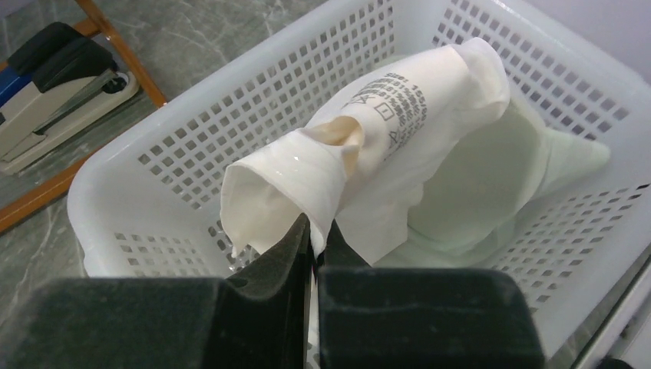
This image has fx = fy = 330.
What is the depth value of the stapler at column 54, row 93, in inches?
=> About 12.0 in.
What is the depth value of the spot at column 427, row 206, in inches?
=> About 10.5 in.
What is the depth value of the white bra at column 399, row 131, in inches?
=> About 5.5 in.
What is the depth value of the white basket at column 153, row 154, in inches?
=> About 9.5 in.
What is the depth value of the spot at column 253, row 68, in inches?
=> About 9.8 in.
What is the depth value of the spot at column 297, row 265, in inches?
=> About 3.5 in.
